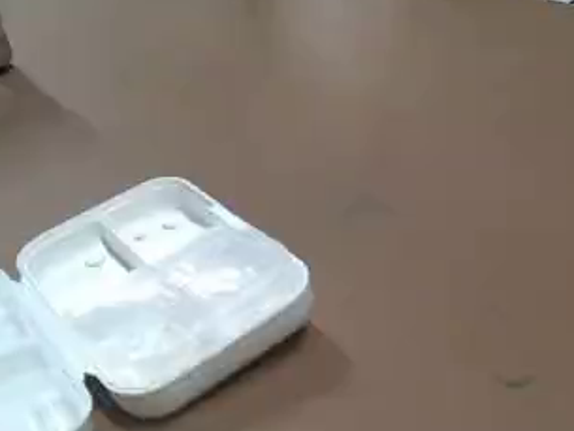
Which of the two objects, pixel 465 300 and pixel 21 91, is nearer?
pixel 465 300

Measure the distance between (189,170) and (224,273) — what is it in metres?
0.128

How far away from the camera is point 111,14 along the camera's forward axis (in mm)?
617

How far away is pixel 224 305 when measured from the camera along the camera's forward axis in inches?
9.26

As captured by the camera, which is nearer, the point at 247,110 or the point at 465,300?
the point at 465,300

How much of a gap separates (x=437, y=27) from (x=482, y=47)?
5.1 cm

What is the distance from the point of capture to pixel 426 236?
29.4 centimetres

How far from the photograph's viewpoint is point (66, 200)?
353mm

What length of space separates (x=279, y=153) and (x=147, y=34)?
0.773 ft

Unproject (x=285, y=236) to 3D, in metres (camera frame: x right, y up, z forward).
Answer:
(0.000, -0.009, 0.305)

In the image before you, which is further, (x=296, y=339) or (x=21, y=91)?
(x=21, y=91)

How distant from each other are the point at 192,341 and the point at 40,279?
0.259ft

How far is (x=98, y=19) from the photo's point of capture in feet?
1.986

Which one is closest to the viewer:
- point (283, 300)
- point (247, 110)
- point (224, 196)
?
point (283, 300)

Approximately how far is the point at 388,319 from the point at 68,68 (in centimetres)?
34.7

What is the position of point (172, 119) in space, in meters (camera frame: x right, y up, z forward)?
(-0.064, 0.053, 0.422)

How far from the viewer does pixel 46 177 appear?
375mm

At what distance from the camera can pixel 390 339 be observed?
0.242 metres

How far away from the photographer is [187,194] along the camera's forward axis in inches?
11.74

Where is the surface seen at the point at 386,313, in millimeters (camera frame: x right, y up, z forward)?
(35, -35, 255)

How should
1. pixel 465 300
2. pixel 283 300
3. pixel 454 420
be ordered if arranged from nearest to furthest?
pixel 454 420, pixel 283 300, pixel 465 300

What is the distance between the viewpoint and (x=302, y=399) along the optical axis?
0.731 feet

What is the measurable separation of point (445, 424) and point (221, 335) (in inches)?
2.87
